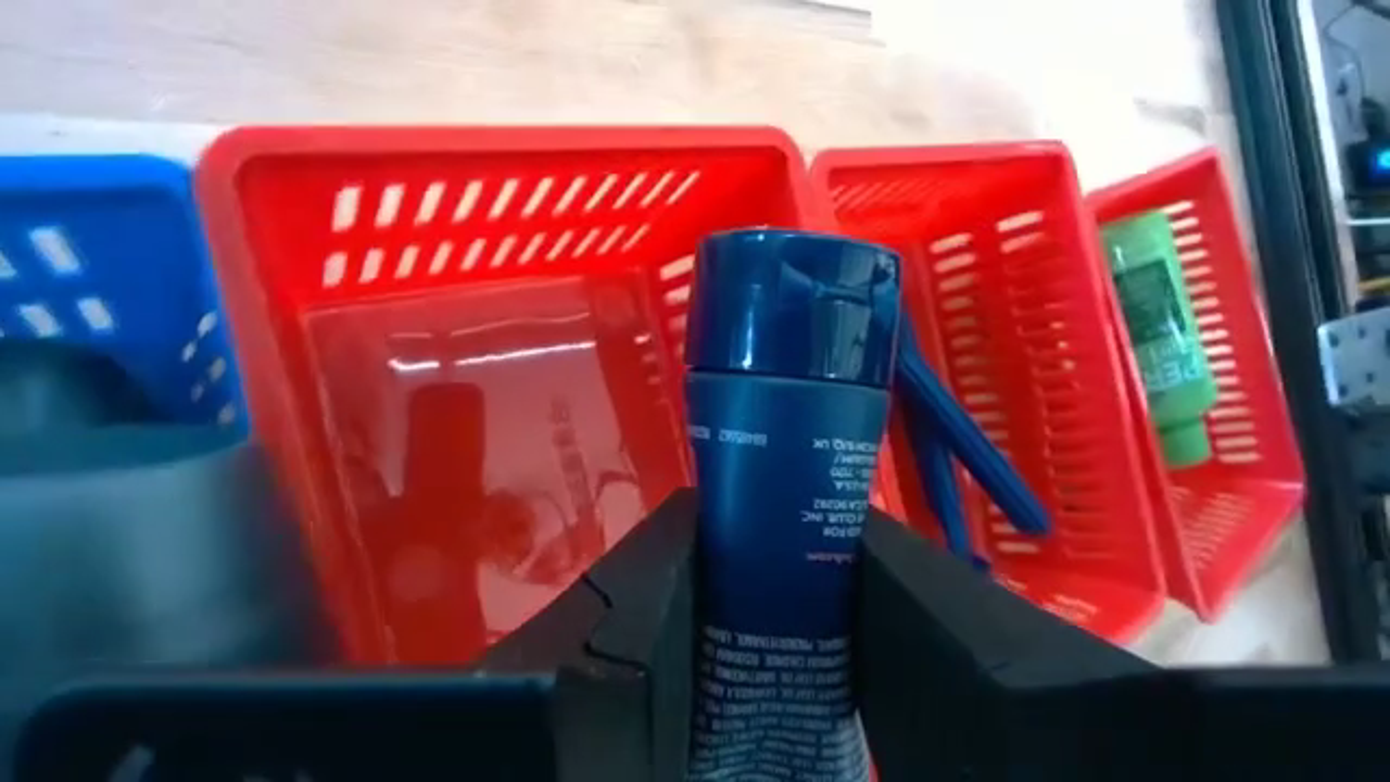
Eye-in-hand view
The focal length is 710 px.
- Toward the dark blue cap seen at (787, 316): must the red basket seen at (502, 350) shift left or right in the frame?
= right
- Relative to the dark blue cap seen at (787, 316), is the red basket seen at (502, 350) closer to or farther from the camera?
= farther
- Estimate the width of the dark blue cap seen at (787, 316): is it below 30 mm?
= yes
